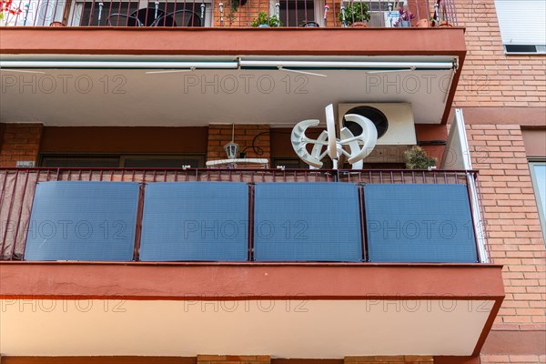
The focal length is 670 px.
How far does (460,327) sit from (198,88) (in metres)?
4.13

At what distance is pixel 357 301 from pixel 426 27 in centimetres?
343

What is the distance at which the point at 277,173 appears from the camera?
699 centimetres

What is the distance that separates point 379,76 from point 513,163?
7.00ft

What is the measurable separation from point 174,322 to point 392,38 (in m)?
4.06

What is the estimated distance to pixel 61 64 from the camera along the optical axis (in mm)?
7766

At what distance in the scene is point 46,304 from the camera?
6543 mm

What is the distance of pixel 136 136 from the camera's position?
8.98m

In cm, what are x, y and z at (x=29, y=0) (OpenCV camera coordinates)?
(-318, -237, 879)

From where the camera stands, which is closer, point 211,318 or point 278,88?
point 211,318

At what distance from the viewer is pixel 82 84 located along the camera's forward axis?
8258 millimetres

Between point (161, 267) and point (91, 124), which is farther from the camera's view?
point (91, 124)

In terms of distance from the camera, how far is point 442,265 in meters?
6.44

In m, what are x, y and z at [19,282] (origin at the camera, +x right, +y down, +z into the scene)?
(-2.39, 0.95, 6.34)

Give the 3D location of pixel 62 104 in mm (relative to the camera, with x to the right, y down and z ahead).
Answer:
(-2698, -996, 8609)

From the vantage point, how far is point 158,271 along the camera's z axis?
6398 mm

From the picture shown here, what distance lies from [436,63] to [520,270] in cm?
262

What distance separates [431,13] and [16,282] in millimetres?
6489

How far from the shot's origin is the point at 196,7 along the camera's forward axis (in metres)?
9.89

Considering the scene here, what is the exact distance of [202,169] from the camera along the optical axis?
6934 mm

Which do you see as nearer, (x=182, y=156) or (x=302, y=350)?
(x=302, y=350)
